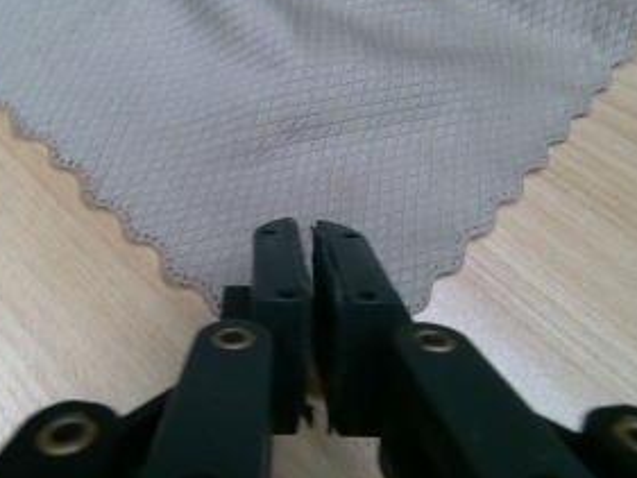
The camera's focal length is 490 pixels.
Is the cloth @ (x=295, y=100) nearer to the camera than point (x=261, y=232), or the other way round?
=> point (x=261, y=232)
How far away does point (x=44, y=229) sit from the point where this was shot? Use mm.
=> 111 millimetres
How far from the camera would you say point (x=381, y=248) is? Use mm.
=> 124 millimetres
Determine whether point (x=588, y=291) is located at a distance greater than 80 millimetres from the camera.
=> yes
